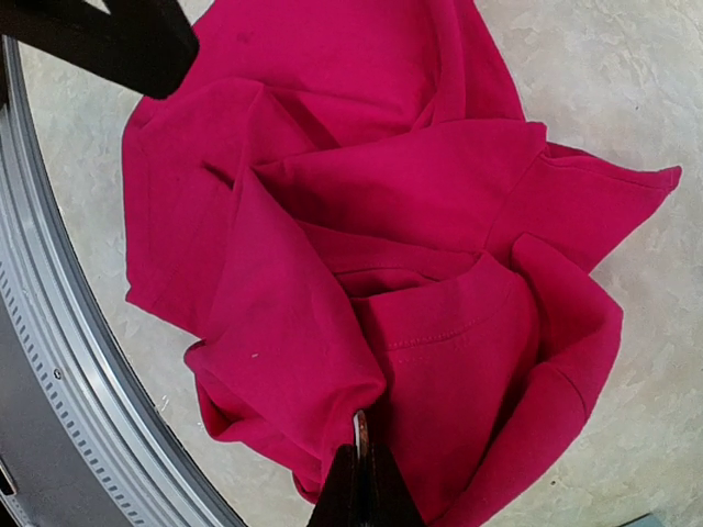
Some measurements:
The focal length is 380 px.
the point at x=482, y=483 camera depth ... 3.8 in.
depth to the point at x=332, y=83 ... 7.7 in.
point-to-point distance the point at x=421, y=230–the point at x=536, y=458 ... 4.5 in.
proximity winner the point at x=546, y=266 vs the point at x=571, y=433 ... The point at x=571, y=433.
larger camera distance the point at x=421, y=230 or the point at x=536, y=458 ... The point at x=421, y=230.
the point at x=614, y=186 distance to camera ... 5.9 in.
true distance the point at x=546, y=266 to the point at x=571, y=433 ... 3.1 in.
